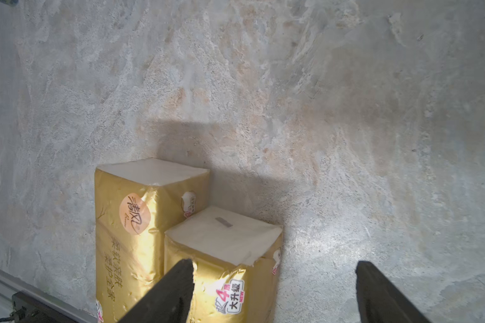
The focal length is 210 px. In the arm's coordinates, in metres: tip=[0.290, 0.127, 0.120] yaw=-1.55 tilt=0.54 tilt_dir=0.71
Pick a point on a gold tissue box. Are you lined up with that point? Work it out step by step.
Gold tissue box: at (151, 191)
Where the gripper would land: (316, 201)
Offset right in the picture ≈ -0.118 m
Offset up in the picture ≈ 0.014 m
Picture right, in the arm's axes = (cos(yaw), sin(yaw)) = (cos(-1.55), sin(-1.55)) = (0.021, -1.000)
Picture up, in the arm's axes = (-sin(yaw), cos(yaw)) = (1.000, 0.021)
Move = offset right * picture right + offset up * picture up = -0.118 * (0.021, -1.000) + 0.014 * (1.000, 0.021) = (0.012, 0.118) m
Target = tip + move = (0.290, 0.127) + (0.012, 0.118) = (0.302, 0.245) m
Distance to move = sqrt(0.012^2 + 0.118^2) = 0.119 m
Lined up (within 0.02 m)? 0.119 >= 0.02, so no
